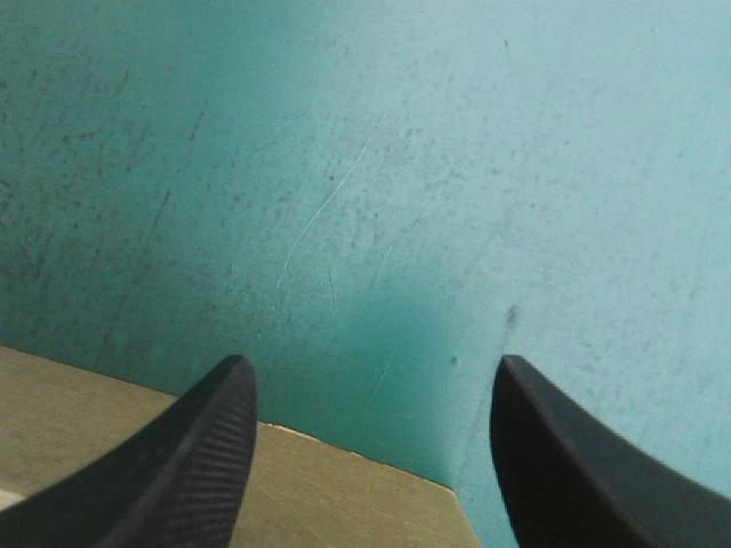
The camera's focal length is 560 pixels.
measured depth of the point at x=580, y=433 (cm) ... 9
distance between the point at x=581, y=146 and the point at x=487, y=109 (cm) ... 5
the point at x=482, y=441 depth (cm) ... 29
